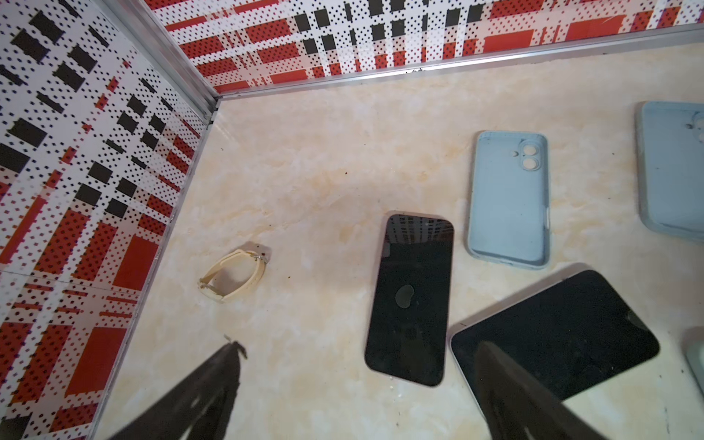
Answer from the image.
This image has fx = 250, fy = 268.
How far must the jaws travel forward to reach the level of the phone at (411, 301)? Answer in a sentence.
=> In the pointing direction, the distance still to close between the jaws and the phone at (411, 301) is 122 mm.
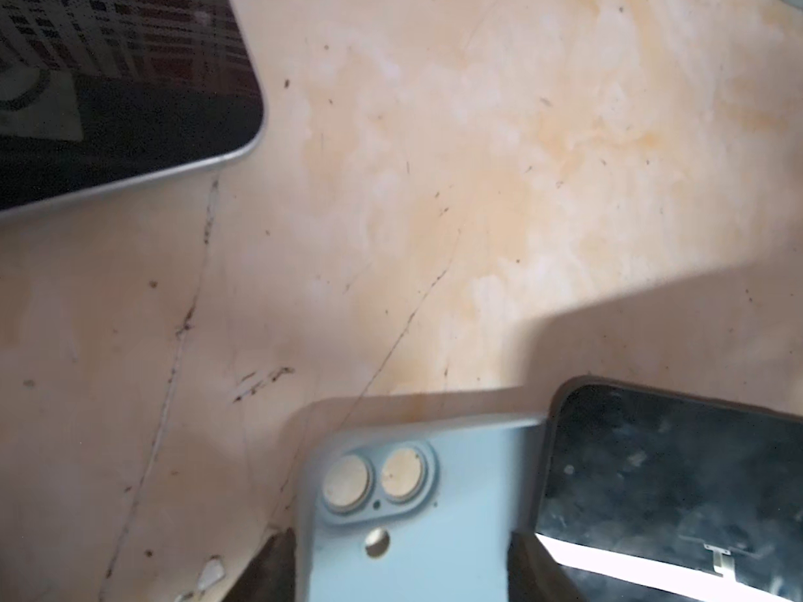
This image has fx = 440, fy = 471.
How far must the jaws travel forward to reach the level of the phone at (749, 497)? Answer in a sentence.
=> In the pointing direction, the distance still to close between the jaws and the phone at (749, 497) is 34 mm.
